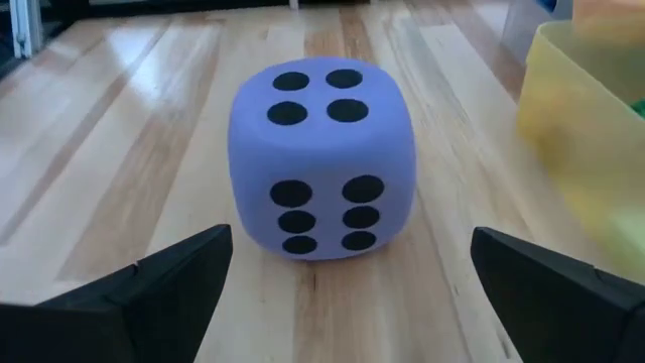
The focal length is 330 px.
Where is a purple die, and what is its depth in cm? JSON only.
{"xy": [320, 136], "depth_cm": 12.6}
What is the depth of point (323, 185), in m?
0.129
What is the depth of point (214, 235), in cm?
9.5
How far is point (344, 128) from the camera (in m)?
0.128
